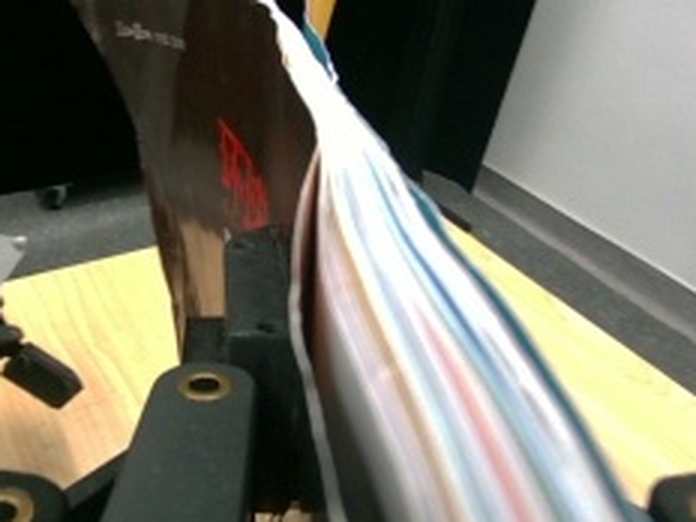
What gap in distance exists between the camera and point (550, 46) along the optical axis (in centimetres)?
168.4

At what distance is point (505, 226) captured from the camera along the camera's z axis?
5.961ft

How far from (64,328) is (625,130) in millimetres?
1460

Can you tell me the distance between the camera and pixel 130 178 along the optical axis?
1.789 metres

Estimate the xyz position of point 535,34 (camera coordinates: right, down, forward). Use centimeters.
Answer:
(45.8, -56.7, 171.0)

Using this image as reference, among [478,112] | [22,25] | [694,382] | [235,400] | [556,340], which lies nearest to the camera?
[235,400]

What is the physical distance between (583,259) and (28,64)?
1.380m

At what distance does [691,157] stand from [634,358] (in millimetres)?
1152

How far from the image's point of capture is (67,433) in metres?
0.367

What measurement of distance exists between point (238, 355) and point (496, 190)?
6.239 ft

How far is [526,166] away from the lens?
184.3cm

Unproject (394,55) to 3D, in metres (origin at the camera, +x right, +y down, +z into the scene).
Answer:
(0.113, -0.525, 1.690)

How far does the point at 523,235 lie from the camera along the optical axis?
1.789 m

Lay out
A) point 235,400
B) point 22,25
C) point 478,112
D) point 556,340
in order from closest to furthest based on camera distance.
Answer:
point 235,400 < point 556,340 < point 22,25 < point 478,112

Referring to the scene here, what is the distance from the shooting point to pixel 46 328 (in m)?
0.433

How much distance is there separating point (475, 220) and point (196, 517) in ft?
5.948

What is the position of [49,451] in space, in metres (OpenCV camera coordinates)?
(-0.171, 0.111, 0.355)

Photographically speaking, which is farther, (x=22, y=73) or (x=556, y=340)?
(x=22, y=73)

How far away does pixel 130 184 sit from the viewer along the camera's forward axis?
1.771m

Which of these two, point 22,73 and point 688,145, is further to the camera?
point 688,145

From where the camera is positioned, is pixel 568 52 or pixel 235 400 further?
pixel 568 52

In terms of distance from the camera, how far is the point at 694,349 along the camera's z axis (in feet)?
4.901

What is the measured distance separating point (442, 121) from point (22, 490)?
1671 mm
